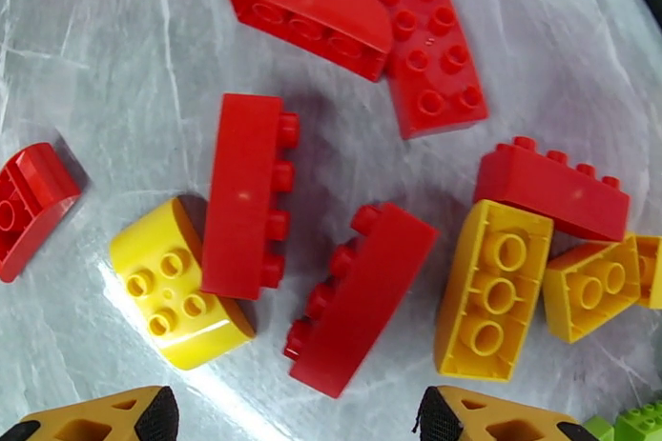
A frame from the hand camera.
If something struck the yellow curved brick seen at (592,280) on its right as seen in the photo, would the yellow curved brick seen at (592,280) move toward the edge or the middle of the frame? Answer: The middle.
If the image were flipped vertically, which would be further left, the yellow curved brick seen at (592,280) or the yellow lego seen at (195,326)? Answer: The yellow lego.
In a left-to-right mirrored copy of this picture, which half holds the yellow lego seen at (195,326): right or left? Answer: Right.
